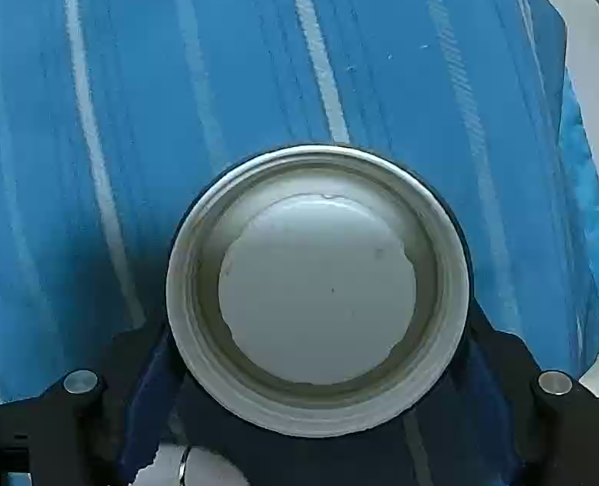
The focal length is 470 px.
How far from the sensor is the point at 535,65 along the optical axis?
0.116 meters

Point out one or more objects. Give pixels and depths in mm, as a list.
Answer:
- round metal tin (319,290): 94 mm

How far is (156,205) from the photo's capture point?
0.396 ft

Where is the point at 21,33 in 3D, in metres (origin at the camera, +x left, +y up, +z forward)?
(0.087, 0.060, 0.115)

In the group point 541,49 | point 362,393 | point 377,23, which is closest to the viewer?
point 362,393

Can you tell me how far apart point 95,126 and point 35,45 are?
0.035m

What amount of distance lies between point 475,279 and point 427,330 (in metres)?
0.038

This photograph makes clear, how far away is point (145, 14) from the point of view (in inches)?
4.49

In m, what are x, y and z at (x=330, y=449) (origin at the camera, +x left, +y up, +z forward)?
(-0.009, -0.062, 0.131)

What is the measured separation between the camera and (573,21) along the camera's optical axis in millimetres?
386

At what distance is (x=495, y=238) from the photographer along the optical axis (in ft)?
0.396

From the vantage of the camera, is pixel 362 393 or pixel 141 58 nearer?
pixel 362 393

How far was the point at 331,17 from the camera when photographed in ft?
0.373

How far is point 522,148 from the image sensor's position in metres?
0.118

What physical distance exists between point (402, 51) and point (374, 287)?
64mm

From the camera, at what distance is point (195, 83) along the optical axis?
11.6cm

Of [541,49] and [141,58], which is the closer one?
[141,58]

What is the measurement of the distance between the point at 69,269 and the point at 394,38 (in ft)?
0.367
